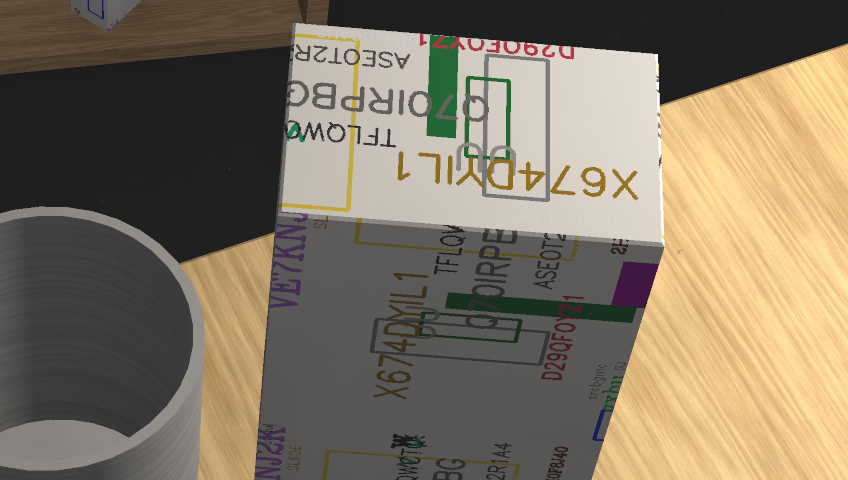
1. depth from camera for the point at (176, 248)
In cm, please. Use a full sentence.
The point at (176, 248) sits 188.2 cm from the camera.
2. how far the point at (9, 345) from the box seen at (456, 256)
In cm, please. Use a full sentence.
The real-world distance between the point at (9, 345) and the box seen at (456, 256) is approximately 15.6 cm.
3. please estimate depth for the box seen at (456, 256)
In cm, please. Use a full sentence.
Looking through the camera, the box seen at (456, 256) is about 61.4 cm away.
